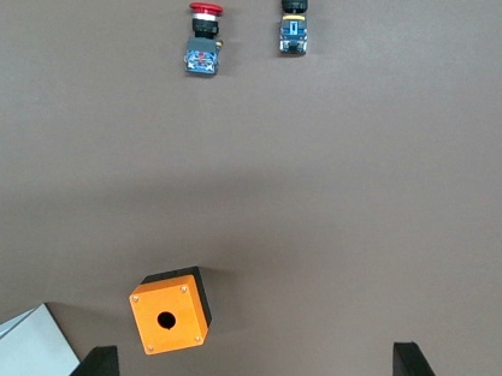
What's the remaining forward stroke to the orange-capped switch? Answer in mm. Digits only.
377
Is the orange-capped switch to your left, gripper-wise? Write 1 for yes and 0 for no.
1
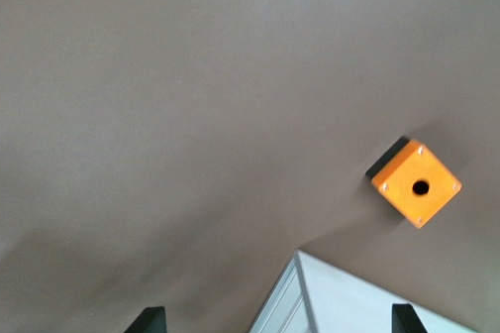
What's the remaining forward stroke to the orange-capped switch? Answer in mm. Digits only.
288
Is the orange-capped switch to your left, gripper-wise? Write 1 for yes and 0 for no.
0
